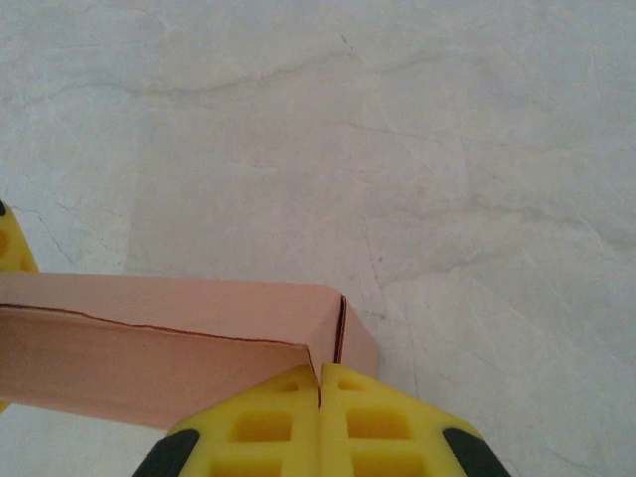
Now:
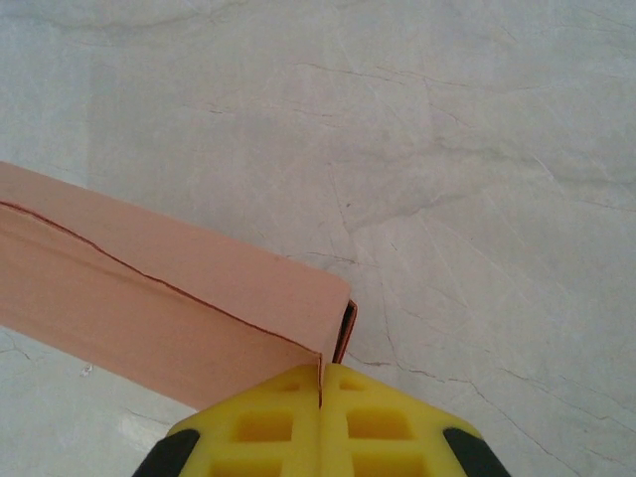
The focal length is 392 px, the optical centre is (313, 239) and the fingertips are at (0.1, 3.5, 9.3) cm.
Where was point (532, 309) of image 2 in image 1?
[581, 383]
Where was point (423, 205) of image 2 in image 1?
[459, 262]
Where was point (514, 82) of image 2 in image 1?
[555, 143]
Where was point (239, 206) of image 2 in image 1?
[273, 256]
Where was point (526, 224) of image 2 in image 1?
[571, 287]
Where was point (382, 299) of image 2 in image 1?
[412, 359]
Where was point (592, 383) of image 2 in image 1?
out of view
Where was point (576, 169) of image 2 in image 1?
[628, 231]
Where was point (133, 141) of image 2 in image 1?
[181, 191]
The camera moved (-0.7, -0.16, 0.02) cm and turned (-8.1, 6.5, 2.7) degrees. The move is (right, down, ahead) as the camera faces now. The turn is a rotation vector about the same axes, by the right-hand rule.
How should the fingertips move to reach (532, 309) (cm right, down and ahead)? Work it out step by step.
Same point in image 1: (581, 383)
Lens distortion: small, but the parallax is too slight for a reliable depth
Depth by eye: about 19.4 cm
Right of the camera: about 11.0 cm
Down from the camera: about 3.5 cm
From the fingertips = (right, down, depth) - fingertips = (11.0, 3.5, 19.4) - (0.1, 3.5, 9.3) = (10.9, 0.0, 10.1) cm
Between the fingers? no
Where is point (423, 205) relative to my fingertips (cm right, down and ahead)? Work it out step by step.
Same point in image 1: (459, 262)
Lens distortion: small
Corrected for the turn = (459, 262) rotated by (8.1, -6.5, -2.7) degrees = (410, 201)
Parallax in x = 410 - 423 = -13 px
Pixels from centre = 410 - 313 = 97 px
Depth = (focal length * move right - pixels from centre * move ahead) / parallax = (392 * (-0.7) - 97 * 0.02) / (-13) = (-274.4 - 1.94) / (-13) = -276.34 / (-13) = 21.3 cm
Right of the camera = (x - centre x) * depth / focal length = (423 - 313) * 21.3 / 392 = 6.0 cm
Down from the camera = (y - centre y) * depth / focal length = (205 - 239) * 21.3 / 392 = -1.8 cm
From the fingertips = (right, down, depth) - fingertips = (6.0, -1.8, 21.3) - (0.1, 3.5, 9.3) = (5.9, -5.3, 12.0) cm
Between the fingers? no
